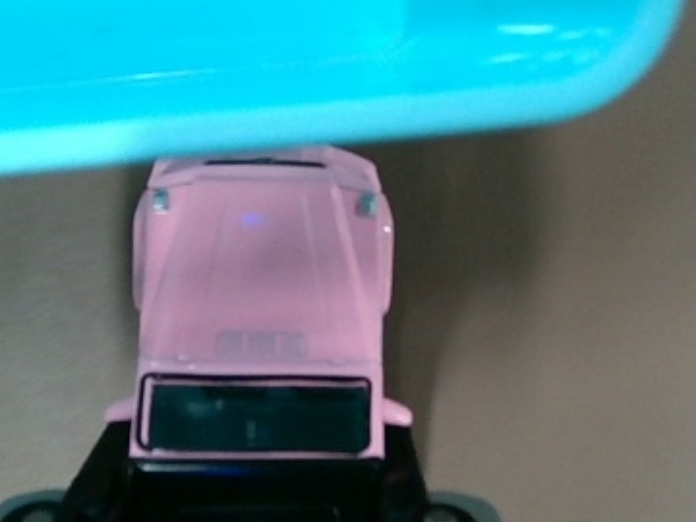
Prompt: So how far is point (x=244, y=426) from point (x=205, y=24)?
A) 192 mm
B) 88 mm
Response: B)

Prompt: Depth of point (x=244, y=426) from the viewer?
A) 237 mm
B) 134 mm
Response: B)

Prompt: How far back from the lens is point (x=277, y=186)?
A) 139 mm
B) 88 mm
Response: A)

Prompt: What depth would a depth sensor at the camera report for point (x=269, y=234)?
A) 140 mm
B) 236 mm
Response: A)

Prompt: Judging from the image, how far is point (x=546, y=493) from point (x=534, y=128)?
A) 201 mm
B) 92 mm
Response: B)

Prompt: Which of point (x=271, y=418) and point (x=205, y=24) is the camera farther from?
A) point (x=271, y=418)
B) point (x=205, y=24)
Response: B)

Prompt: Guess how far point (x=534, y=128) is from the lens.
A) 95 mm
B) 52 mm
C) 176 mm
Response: C)

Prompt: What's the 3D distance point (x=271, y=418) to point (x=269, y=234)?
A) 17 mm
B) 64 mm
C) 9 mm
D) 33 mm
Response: D)

